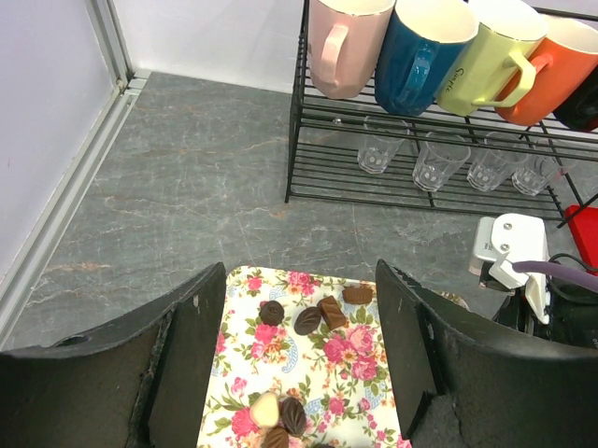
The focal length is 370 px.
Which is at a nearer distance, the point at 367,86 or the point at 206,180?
the point at 367,86

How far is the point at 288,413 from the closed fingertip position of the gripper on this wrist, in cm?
26.5

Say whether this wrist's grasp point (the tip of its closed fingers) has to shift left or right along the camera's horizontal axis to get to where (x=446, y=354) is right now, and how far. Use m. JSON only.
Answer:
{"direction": "right", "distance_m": 0.032}

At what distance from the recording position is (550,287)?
0.922 ft

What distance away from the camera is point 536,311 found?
268 millimetres

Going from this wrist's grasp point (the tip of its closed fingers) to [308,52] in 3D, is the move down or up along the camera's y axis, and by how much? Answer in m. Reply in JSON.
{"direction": "up", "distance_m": 0.206}

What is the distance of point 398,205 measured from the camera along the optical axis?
0.54 meters

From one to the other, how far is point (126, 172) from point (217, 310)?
1.464 ft

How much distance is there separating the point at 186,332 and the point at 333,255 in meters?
0.39

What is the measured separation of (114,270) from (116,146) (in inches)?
8.09

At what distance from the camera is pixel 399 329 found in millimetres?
114

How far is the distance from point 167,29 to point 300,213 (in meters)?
0.39

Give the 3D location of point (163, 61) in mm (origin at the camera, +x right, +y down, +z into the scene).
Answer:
(-249, -290, 639)

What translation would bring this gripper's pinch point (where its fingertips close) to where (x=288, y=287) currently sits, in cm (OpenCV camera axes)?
(-1.8, 5.6, 29.3)

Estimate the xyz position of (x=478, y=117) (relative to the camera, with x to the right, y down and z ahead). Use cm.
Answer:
(21.9, -13.6, 45.7)

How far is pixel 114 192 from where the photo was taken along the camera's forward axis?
488 millimetres

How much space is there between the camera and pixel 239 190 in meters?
0.52

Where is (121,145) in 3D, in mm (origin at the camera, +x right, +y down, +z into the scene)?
(-268, -118, 535)

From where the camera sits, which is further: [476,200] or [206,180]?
[476,200]

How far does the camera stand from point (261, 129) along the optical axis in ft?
1.94

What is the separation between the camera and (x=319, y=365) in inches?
15.56

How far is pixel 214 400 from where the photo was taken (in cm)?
36.4

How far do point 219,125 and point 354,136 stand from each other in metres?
0.22

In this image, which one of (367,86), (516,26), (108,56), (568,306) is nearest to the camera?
(568,306)

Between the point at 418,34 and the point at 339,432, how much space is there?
387 millimetres

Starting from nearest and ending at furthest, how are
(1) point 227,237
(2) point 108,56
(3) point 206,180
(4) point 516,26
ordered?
(4) point 516,26 → (1) point 227,237 → (3) point 206,180 → (2) point 108,56

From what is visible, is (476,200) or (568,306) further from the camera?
(476,200)
